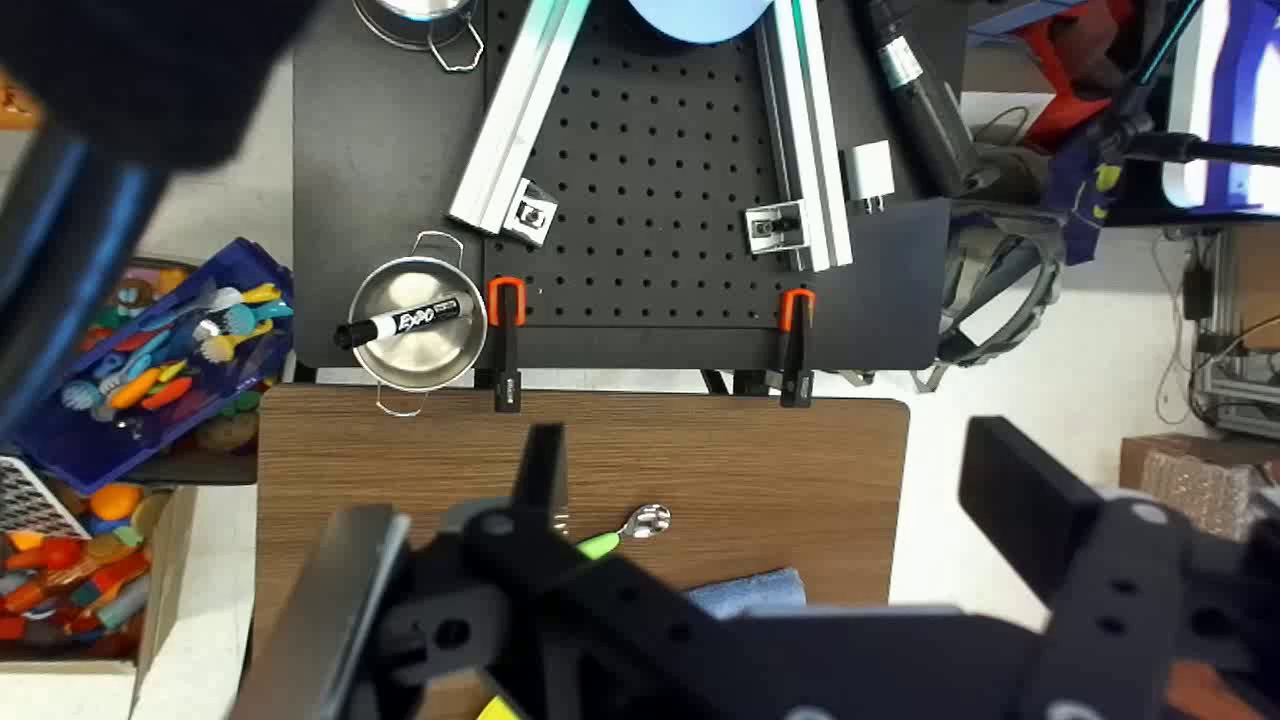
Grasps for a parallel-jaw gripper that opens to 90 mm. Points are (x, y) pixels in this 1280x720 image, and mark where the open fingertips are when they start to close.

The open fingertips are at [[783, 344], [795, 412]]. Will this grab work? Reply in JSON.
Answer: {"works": false, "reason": "slips"}

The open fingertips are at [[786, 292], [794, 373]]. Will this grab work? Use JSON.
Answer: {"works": false, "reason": "finger_hits_object"}

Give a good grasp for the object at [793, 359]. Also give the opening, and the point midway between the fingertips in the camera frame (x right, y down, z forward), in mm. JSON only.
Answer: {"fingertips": [[761, 370], [816, 342]], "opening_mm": 62, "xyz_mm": [134, -5, 665]}

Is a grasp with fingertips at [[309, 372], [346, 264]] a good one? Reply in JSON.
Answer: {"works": false, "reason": "slips"}

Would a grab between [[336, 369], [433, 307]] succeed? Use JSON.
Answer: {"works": false, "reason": "slips"}

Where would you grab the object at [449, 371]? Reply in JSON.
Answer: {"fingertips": [[394, 294], [461, 387]]}

